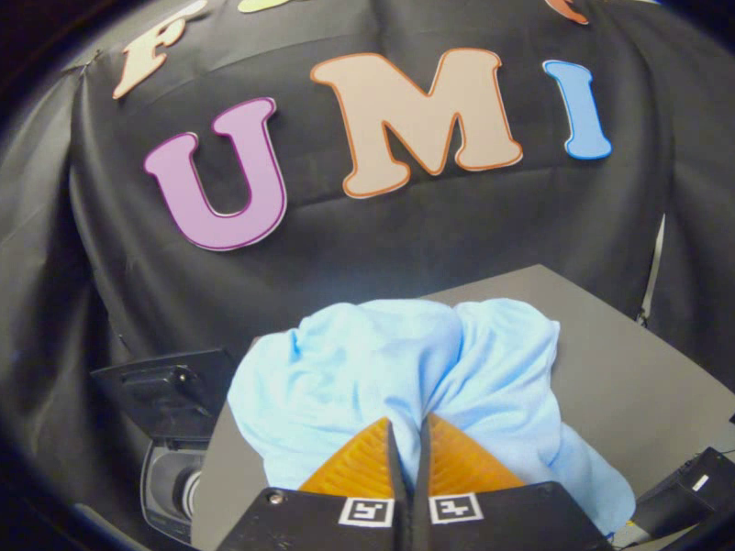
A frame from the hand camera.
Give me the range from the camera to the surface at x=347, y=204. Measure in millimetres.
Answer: 523 millimetres
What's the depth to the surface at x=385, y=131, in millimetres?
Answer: 455 millimetres
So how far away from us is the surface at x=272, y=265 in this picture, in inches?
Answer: 22.8 inches
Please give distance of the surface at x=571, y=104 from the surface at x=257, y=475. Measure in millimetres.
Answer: 852 millimetres
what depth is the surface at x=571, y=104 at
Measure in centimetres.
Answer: 42.6 centimetres
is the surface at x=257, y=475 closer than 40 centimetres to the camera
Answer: yep
